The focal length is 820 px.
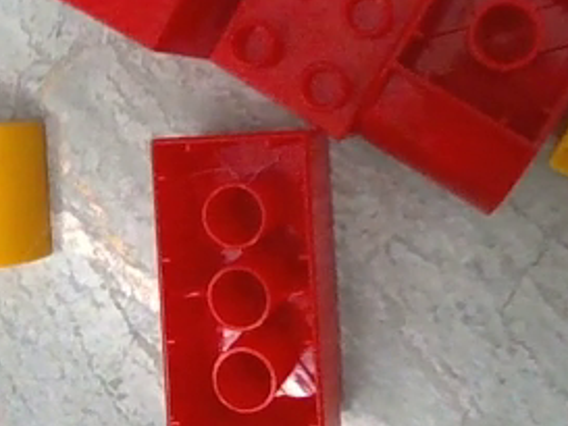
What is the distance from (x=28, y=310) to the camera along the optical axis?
0.197 metres

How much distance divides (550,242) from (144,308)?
90mm

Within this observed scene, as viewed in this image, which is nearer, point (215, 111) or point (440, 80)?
point (440, 80)

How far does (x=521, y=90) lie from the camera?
0.146m

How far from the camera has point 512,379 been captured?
17.3cm

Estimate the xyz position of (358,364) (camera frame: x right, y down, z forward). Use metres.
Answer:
(0.016, 0.032, 0.180)

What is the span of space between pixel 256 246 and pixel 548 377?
66mm

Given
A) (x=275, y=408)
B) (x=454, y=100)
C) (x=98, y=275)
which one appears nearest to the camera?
(x=454, y=100)

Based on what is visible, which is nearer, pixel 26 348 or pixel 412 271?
pixel 412 271

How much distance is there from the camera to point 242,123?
17.9 centimetres

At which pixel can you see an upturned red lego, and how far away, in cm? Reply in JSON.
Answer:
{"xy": [246, 294], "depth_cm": 16.5}

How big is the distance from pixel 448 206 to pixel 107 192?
0.077 meters

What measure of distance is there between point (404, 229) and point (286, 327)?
32mm

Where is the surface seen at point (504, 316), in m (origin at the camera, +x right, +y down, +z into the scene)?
(0.046, 0.021, 0.171)

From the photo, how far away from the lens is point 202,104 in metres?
0.180

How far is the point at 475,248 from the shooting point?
171 mm

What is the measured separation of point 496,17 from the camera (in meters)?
0.145

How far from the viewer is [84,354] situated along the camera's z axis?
19.5cm
